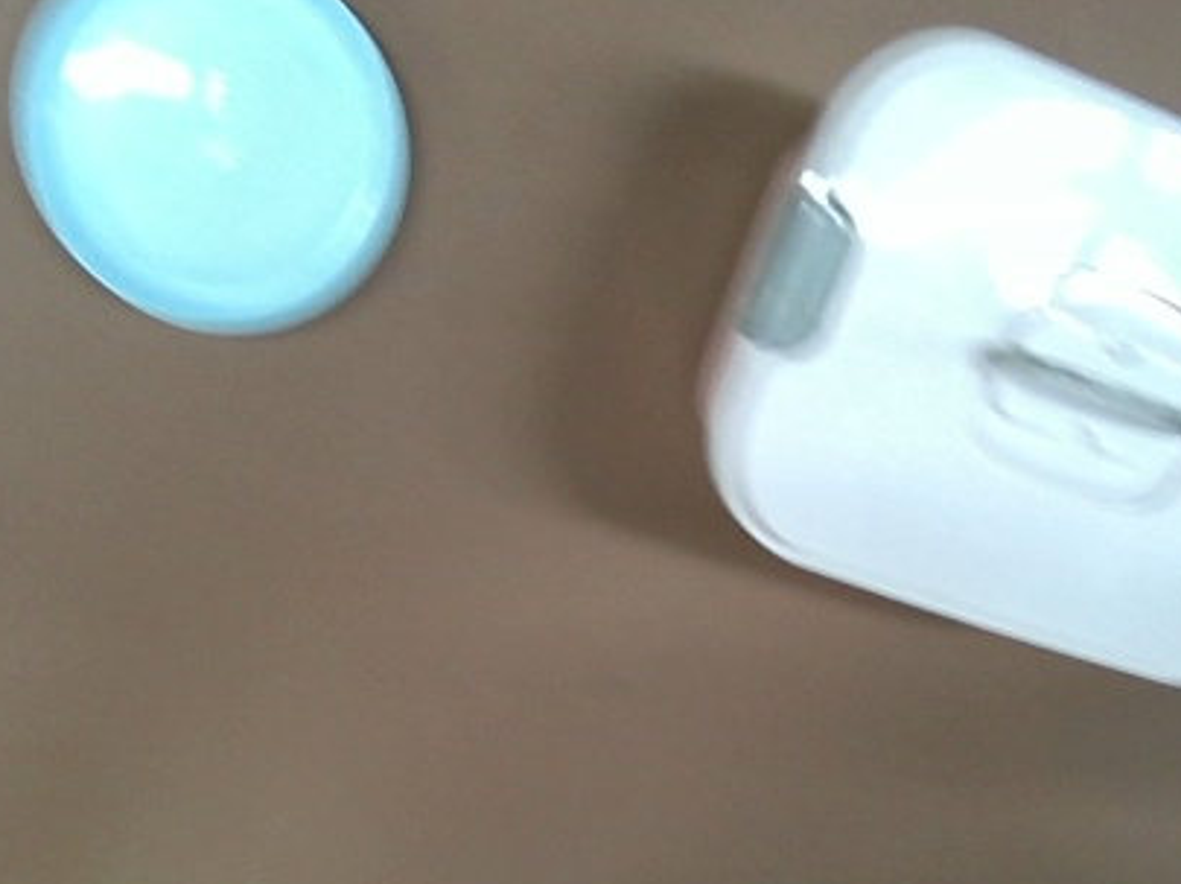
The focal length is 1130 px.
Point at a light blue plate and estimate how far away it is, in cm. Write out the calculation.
Location: (208, 118)
Opposite edges: (79, 260), (339, 0)
Apparent size = √((339 - 79)² + (260 - 0)²) = 368 px
True size ≈ 18.5 cm
Distance = focal length · true size / apparent size = 1130 · 18.5 / 368 = 56.8 cm
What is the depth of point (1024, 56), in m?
0.47
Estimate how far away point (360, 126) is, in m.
0.58
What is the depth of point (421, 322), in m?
0.62
